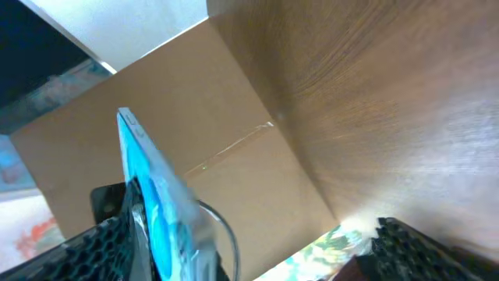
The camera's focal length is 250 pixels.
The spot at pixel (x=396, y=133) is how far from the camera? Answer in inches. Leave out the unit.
13.0

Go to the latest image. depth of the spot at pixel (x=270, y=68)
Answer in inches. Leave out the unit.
24.1

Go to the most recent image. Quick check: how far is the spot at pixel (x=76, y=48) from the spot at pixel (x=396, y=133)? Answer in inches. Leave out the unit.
34.4

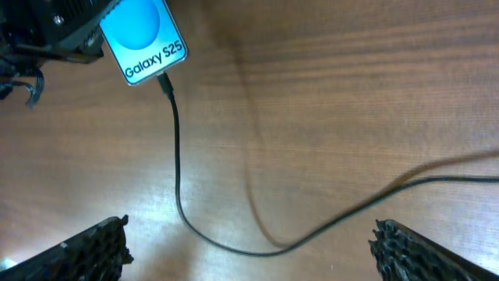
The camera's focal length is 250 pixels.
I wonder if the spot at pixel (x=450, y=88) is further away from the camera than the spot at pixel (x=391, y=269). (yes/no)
Yes.

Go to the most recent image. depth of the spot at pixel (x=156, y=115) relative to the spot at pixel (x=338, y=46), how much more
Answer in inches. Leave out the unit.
4.5

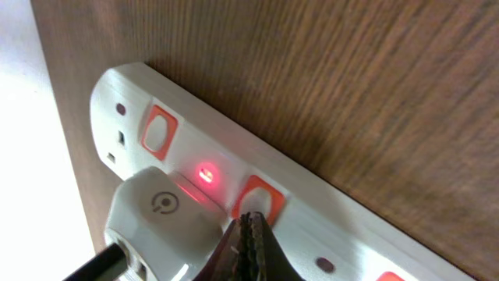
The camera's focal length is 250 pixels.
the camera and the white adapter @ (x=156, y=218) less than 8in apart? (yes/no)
Yes.

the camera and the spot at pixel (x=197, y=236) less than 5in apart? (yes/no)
Yes.

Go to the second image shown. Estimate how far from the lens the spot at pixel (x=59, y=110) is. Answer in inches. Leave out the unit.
17.7

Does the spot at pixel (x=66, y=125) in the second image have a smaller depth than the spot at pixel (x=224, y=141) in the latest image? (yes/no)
No.

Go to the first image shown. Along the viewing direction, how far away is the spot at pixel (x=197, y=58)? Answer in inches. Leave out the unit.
33.6

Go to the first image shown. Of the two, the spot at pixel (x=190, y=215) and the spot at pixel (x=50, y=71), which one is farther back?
spot at pixel (x=50, y=71)

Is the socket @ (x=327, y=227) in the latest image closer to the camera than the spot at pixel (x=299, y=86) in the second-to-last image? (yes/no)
Yes.

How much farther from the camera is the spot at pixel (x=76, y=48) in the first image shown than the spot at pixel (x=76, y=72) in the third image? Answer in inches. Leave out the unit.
22.6

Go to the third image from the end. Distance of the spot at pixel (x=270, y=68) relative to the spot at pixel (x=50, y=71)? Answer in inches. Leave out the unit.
27.9

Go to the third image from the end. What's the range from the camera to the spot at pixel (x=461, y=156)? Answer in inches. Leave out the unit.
10.2

